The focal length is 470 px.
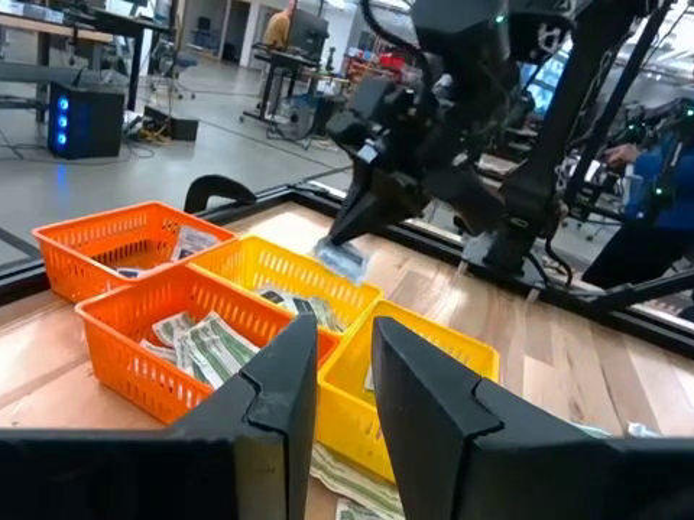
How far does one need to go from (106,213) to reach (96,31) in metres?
2.48

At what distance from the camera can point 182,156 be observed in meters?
3.13

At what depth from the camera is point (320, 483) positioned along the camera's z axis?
0.30m

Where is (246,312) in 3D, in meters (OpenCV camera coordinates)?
(-0.083, 0.043, 0.378)

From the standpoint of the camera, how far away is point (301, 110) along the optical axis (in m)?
3.84

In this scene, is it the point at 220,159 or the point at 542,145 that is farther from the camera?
the point at 220,159

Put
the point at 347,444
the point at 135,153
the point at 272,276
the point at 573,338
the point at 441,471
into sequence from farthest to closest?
the point at 135,153
the point at 573,338
the point at 272,276
the point at 347,444
the point at 441,471

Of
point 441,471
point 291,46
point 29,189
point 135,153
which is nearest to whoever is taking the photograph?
point 441,471

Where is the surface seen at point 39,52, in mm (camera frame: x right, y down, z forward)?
(-1844, -1248, 2635)

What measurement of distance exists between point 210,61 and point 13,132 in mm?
2109

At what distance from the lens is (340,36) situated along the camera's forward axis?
4.03 meters

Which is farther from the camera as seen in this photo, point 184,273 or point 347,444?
point 184,273

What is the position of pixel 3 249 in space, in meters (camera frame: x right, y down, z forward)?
(-1.313, -0.042, 1.666)

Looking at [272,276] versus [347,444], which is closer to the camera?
[347,444]

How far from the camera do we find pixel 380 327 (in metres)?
0.10

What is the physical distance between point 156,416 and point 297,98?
384.4 cm

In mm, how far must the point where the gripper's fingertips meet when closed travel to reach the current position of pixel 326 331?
252

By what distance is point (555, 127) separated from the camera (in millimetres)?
630

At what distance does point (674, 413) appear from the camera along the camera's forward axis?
49.3 centimetres

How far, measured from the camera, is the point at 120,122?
2828 mm

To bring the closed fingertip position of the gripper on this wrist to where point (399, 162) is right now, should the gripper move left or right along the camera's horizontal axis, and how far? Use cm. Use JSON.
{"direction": "right", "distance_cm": 4.1}

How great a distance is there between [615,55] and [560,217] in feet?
0.68

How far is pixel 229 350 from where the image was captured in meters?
0.36

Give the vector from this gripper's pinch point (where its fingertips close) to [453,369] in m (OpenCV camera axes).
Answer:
(0.017, -0.002, -0.031)

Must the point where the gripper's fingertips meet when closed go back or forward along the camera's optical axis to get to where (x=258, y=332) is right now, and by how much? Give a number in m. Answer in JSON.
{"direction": "forward", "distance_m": 0.267}

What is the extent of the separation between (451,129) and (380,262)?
0.959ft

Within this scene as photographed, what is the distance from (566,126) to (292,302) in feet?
1.40
